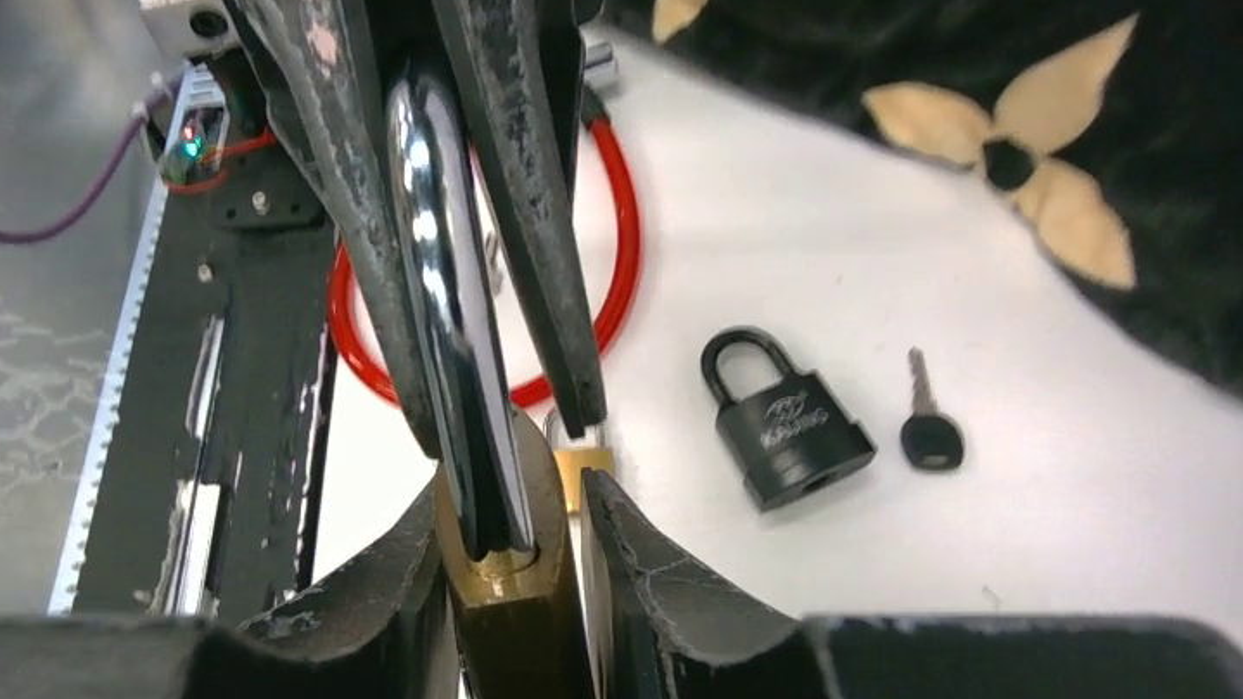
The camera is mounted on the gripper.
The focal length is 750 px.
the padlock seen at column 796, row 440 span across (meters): 0.052
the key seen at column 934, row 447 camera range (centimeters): 34.2
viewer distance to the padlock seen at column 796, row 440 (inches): 13.0
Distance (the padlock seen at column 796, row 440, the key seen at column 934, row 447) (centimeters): 6.9
